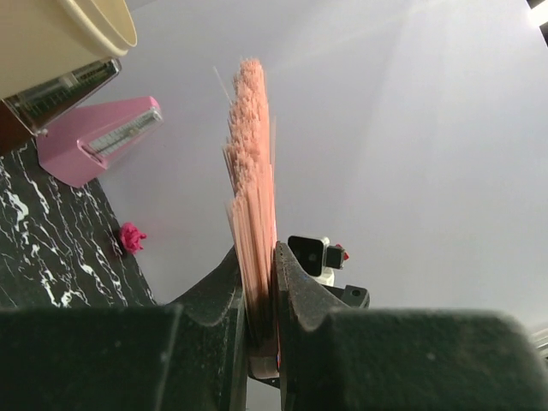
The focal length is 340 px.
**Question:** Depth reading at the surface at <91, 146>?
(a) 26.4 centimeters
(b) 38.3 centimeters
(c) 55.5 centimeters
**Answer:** c

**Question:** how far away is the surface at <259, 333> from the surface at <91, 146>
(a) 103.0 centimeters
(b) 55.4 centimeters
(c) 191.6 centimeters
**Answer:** b

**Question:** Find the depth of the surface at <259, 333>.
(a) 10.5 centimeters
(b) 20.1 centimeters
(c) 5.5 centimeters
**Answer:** a

